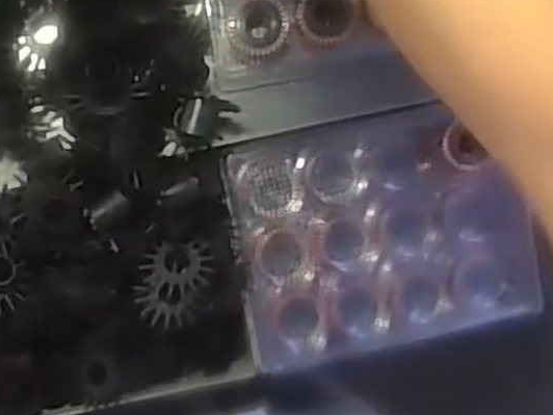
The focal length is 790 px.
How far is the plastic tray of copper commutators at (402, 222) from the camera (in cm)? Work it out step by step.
Opposite edges: (242, 270), (526, 208)
Real size ≈ 20.2 cm
Apparent size = sqrt((526 - 242)^2 + (270 - 208)^2) = 291 px
Distance = focal length * real size / apparent size = 790 * 20.2 / 291 = 54.8 cm
